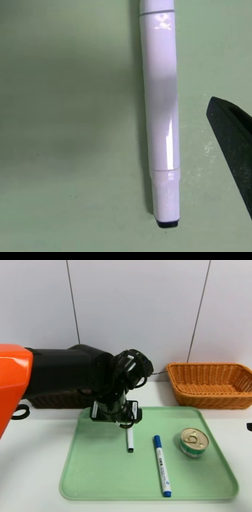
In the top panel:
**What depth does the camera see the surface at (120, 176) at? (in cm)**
17.6 cm

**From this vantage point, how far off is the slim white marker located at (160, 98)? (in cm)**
15.8 cm

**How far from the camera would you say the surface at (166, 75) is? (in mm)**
154 mm

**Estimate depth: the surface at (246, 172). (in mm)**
104 mm

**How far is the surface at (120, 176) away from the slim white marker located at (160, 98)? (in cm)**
5.2 cm

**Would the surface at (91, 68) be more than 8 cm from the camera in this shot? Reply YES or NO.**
YES

